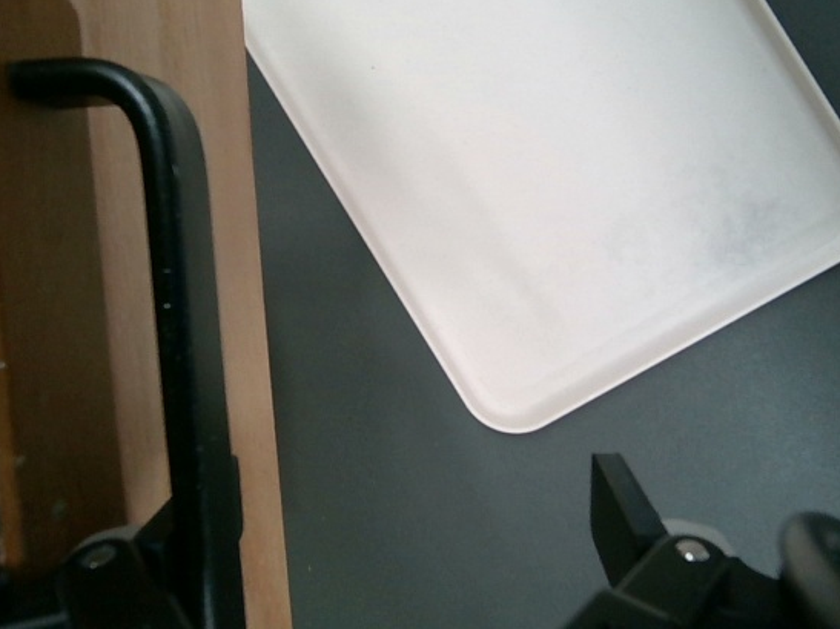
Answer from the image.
<question>hmm, the handle @ (x=181, y=276)... left of my hand or right?</question>
<answer>left</answer>
<question>Find the gripper-frame vertical offset from the pointing axis to the handle @ (x=181, y=276). Report lengths in mm.</question>
<answer>up 56 mm</answer>
